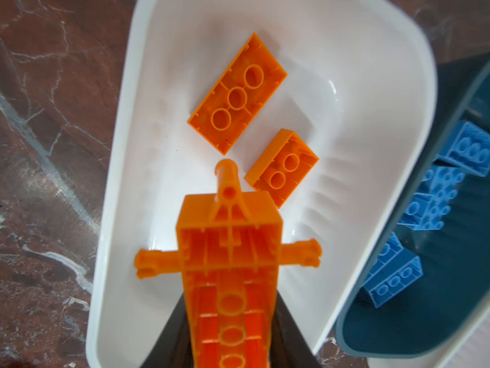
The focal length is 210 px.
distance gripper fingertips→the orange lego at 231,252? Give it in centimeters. My estimate: 4 centimeters.
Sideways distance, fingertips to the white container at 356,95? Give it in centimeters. 9 centimeters right.
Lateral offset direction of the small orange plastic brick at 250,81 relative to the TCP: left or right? Going by the photo, right.
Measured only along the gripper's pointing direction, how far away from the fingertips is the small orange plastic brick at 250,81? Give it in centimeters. Around 8 centimeters to go.
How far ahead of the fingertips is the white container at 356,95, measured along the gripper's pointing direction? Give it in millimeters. About 99 millimeters, forward only.
